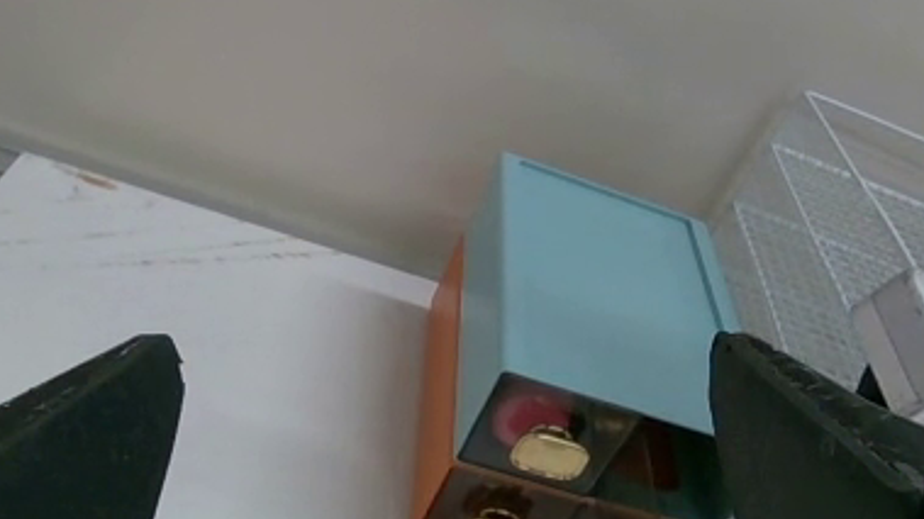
[request] What distance is the teal drawer box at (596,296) from the robot's fingertips? A rough figure will do.
[reply] around 0.42 meters
